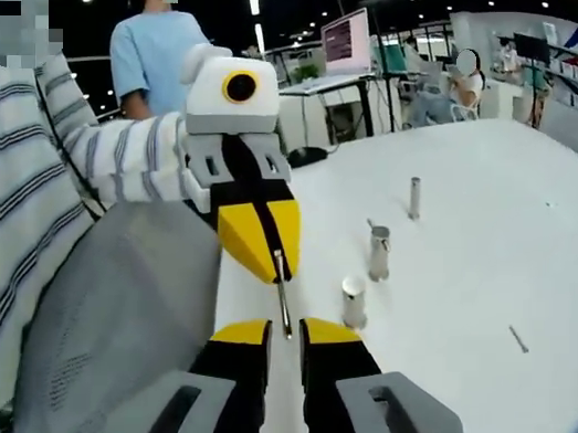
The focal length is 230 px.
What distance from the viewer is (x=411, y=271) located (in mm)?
241

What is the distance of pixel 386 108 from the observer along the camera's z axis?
5.924 ft

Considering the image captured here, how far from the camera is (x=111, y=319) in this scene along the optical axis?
167 mm

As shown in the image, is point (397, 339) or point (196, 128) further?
point (397, 339)

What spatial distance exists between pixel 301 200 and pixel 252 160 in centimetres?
25.9

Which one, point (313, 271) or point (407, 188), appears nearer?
point (313, 271)

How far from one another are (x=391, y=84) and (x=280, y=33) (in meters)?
3.973

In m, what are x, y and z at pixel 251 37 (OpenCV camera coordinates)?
(-0.800, -4.089, 4.119)

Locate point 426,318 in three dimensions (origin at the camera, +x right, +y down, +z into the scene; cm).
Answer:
(13.7, 10.1, 18.8)

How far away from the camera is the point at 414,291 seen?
21.8 centimetres

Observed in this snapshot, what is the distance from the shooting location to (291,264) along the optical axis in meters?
0.132

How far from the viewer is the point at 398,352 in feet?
0.558

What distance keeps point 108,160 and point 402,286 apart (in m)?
0.363

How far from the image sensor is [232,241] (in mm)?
136

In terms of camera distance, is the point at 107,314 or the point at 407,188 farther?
the point at 407,188

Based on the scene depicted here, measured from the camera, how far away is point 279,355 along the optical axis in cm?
19.9

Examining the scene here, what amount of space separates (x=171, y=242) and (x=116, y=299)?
0.125 metres
